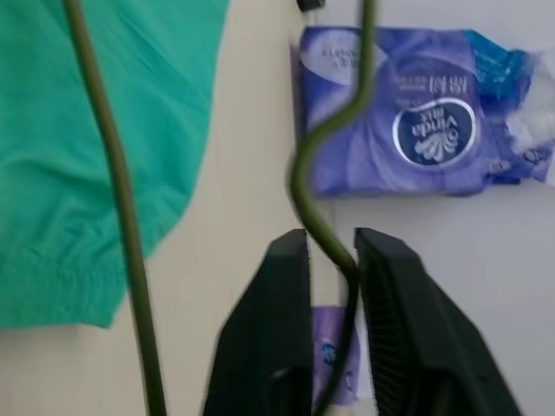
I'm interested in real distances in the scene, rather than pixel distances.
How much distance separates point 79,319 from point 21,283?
0.031 meters

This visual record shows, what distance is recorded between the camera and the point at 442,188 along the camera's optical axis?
1.887ft

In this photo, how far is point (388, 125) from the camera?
569mm

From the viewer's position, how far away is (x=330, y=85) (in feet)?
1.845

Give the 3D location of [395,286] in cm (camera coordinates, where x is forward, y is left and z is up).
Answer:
(7.1, -2.0, -1.3)

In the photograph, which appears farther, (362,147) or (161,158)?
(362,147)

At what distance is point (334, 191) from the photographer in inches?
21.90

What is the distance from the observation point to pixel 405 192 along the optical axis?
574mm

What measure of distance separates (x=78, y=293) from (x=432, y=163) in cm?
50.4

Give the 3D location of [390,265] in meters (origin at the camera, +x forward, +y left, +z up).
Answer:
(0.076, -0.021, -0.010)

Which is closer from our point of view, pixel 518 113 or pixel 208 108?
pixel 208 108

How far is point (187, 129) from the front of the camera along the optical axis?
291mm

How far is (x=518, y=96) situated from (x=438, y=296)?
66.9 centimetres

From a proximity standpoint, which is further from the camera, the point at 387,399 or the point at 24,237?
the point at 24,237

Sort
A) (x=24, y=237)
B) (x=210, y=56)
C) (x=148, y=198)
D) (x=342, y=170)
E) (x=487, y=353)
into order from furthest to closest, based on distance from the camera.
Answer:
(x=342, y=170) > (x=210, y=56) > (x=148, y=198) > (x=24, y=237) > (x=487, y=353)

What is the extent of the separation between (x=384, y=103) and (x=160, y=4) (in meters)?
0.376

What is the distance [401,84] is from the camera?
1.889ft

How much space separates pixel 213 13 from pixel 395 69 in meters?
0.320

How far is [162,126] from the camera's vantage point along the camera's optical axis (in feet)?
0.882

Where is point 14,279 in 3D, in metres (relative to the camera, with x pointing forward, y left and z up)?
(0.163, 0.101, -0.028)

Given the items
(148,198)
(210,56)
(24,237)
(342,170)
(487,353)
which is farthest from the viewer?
(342,170)

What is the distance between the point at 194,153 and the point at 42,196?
0.132 m

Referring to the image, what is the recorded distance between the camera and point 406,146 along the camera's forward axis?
1.872 feet
